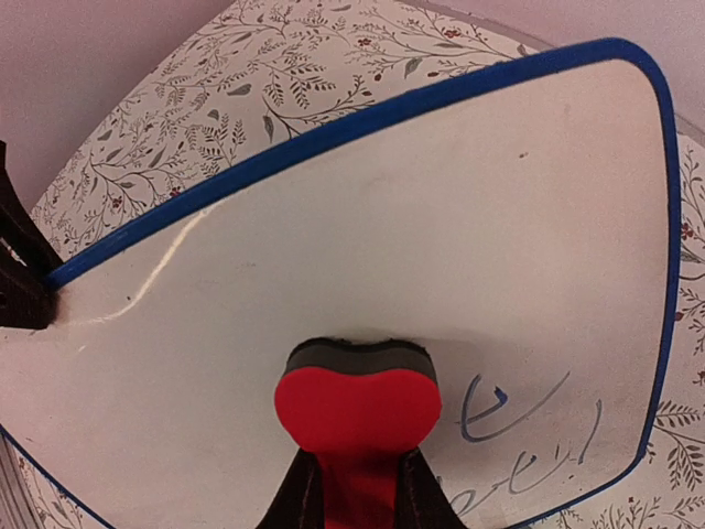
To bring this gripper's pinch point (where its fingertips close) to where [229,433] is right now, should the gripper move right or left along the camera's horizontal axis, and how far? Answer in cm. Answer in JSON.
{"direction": "left", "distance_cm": 4.3}

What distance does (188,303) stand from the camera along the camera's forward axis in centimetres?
9.2

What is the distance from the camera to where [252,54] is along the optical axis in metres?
0.393

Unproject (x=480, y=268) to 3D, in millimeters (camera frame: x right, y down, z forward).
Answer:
(31, 1, 89)

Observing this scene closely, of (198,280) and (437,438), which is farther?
(437,438)

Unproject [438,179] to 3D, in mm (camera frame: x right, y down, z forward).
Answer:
(19, -18, 80)

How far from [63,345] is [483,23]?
0.435 m

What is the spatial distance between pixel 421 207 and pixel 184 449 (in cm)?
11.7

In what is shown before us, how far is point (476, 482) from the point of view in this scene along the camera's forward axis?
0.128 metres

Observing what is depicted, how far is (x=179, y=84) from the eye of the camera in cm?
41.3

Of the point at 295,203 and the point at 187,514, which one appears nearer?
the point at 295,203

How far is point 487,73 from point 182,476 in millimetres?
169

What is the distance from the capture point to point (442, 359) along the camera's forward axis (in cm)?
10.1

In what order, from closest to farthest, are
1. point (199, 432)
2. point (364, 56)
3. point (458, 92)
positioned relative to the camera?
1. point (458, 92)
2. point (199, 432)
3. point (364, 56)

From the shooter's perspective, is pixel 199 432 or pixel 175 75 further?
pixel 175 75

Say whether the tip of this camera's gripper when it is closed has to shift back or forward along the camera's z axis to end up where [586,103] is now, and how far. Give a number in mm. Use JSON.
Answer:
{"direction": "back", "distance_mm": 22}

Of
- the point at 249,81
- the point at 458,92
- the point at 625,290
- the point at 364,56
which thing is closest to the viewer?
the point at 458,92

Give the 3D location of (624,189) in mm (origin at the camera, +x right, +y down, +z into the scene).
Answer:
(71, -19, 80)

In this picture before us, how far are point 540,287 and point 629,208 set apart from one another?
0.034 meters

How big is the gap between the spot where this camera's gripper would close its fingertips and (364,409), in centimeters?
2.4

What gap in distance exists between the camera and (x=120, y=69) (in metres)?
0.450

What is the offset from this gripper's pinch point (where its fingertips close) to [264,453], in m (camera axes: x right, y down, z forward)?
(-0.033, 0.014, 0.024)

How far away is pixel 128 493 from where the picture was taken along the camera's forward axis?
5.15 inches

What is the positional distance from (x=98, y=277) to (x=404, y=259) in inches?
3.24

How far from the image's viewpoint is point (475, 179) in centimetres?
8.0

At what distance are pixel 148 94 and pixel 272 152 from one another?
19.12 inches

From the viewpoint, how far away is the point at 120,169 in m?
0.377
